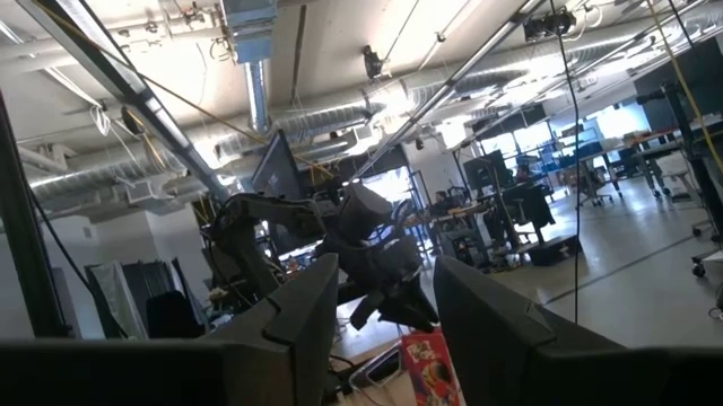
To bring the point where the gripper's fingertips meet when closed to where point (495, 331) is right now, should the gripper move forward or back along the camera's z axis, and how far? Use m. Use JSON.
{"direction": "back", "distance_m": 0.041}

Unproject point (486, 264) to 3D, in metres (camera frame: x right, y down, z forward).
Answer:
(1.678, 0.771, 4.807)

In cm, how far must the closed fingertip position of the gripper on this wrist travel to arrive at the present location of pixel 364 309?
39.6

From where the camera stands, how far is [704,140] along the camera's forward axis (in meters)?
2.20

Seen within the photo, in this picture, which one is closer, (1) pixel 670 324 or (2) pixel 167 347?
(2) pixel 167 347

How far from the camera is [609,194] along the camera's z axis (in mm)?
4980

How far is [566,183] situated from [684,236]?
1.67 m

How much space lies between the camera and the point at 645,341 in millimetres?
2061

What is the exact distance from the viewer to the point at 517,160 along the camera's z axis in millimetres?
5241

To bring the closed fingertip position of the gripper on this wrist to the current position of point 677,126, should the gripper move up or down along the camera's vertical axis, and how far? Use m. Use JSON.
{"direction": "up", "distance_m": 0.512}

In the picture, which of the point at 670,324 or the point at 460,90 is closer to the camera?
the point at 670,324

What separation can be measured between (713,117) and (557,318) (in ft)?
9.70

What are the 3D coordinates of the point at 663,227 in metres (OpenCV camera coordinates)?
(3.350, 0.235, 3.986)

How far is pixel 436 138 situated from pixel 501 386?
18.876 ft

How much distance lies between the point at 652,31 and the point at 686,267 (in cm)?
357.9

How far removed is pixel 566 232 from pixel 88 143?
18.140 ft

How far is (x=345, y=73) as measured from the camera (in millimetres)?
4324

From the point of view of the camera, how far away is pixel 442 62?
473.3 centimetres

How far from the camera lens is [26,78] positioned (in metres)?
2.89

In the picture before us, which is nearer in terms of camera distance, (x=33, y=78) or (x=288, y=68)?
(x=33, y=78)

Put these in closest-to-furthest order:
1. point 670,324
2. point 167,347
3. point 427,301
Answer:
point 167,347, point 427,301, point 670,324

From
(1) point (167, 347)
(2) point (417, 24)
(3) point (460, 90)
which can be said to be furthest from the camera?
(3) point (460, 90)

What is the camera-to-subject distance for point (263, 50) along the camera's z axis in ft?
9.46

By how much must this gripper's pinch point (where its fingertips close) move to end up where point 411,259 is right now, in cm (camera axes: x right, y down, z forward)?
(6.9, 6.3, 44.2)

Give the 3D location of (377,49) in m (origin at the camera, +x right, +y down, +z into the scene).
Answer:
(0.214, -1.728, 4.027)

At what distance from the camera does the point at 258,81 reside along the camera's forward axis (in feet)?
11.10

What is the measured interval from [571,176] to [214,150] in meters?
4.77
